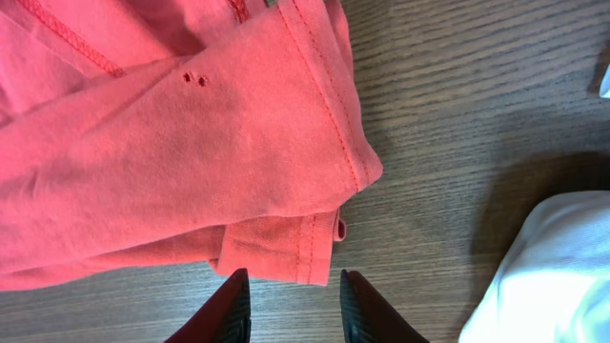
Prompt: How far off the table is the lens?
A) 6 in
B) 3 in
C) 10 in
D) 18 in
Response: A)

